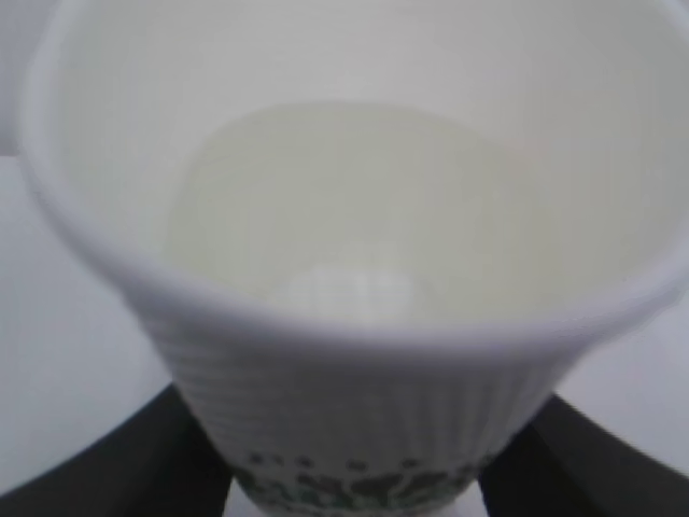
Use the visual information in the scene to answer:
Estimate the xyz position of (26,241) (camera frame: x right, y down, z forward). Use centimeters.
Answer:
(-12.8, 0.0, 21.5)

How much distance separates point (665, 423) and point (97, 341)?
0.182 meters

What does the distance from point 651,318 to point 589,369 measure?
41 millimetres

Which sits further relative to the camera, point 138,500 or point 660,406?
point 660,406

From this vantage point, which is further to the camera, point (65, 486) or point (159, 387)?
point (159, 387)

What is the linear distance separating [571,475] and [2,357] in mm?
170

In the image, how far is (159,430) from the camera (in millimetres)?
84

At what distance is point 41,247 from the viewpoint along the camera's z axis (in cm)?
21.2

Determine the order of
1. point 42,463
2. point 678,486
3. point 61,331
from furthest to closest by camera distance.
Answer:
point 61,331, point 42,463, point 678,486

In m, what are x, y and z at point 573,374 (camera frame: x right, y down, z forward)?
(0.076, 0.044, 0.177)

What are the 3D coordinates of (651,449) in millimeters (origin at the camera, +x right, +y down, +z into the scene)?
(90, 61, 157)

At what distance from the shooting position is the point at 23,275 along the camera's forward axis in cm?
20.0

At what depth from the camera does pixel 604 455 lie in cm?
7.4

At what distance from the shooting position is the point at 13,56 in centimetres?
24.9

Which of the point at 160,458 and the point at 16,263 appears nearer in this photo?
the point at 160,458

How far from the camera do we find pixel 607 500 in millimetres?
68

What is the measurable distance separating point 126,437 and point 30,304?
13.4 centimetres

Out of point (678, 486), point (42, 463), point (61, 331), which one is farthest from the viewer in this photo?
point (61, 331)

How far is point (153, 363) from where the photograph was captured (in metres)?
0.170

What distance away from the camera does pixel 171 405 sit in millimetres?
91

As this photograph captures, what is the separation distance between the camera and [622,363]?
18.2 cm
